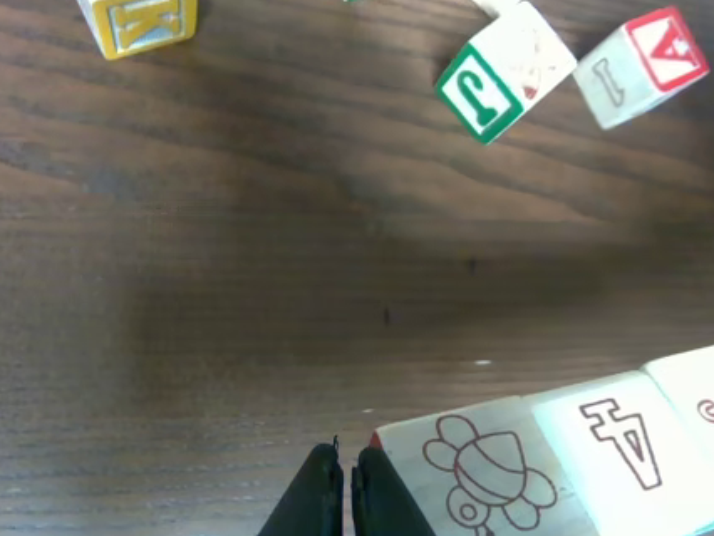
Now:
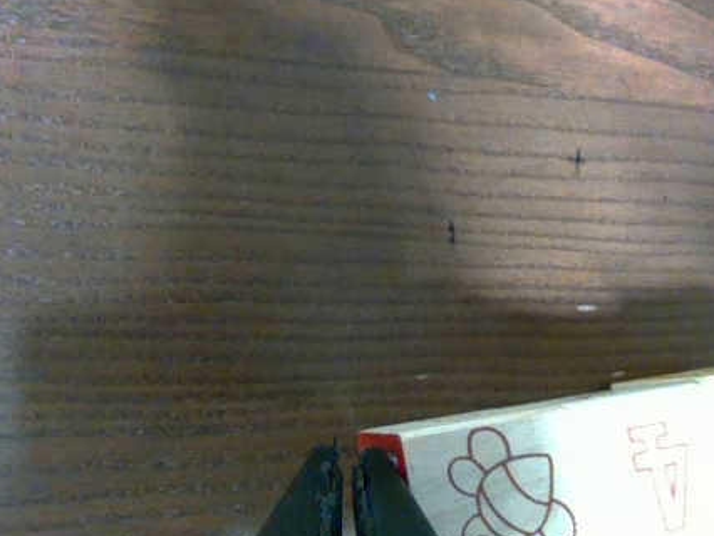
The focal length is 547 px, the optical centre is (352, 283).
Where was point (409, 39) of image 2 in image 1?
[355, 191]
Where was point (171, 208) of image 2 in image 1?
[205, 306]
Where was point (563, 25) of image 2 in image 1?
[460, 175]
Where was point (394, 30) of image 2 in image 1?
[345, 186]
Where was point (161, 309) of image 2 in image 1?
[199, 369]
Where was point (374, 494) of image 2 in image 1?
on the gripper
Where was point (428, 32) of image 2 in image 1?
[367, 186]
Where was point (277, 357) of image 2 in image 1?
[272, 399]
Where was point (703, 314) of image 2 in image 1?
[569, 364]
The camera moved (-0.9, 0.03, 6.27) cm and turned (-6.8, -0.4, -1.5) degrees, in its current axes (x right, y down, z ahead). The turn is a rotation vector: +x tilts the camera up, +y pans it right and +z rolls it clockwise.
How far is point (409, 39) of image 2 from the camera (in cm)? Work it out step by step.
Match in image 1: (355, 191)
Lens distortion: small
With the camera's turn undone = (355, 191) rotated by (6.8, 0.4, 1.5) degrees = (362, 123)
Disparity in y = 123 - 39 = 84 px
Pixels from centre = 123 - 283 = -160 px
Depth = (focal length * move down - pixels from centre * move ahead) / disparity = (547 * 0.03 - (-160) * 6.27) / 84 = (16.41 - (-1003.2)) / 84 = 1019.61 / 84 = 12.1 cm
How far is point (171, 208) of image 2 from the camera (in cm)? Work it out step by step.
Match in image 1: (205, 306)
Lens distortion: small
With the camera's turn undone = (205, 306) rotated by (6.8, 0.4, 1.5) degrees = (209, 237)
Disparity in x = 209 - 171 = 38 px
Pixels from centre = 209 - 352 = -143 px
Depth = (focal length * move right - pixels from centre * move ahead) / disparity = (547 * (-0.9) - (-143) * 6.27) / 38 = (-492.3 - (-896.61)) / 38 = 404.31 / 38 = 10.6 cm
